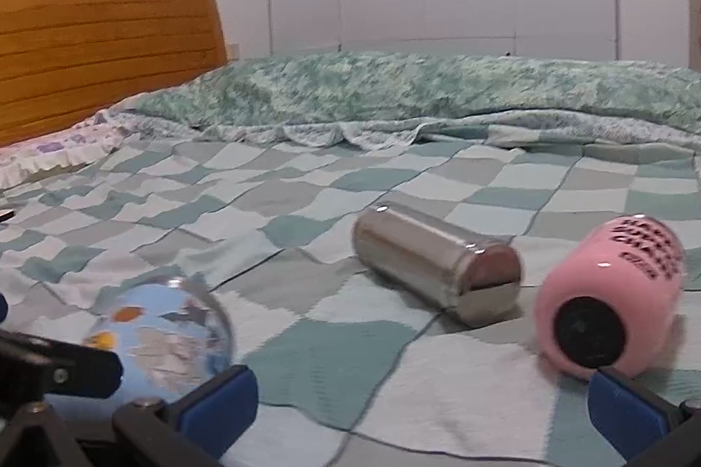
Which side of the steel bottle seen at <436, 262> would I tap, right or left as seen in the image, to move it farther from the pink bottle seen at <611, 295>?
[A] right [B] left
A
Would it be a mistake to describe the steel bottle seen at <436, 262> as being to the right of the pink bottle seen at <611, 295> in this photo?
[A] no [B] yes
B
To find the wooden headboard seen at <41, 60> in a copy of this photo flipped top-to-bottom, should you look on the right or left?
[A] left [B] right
A
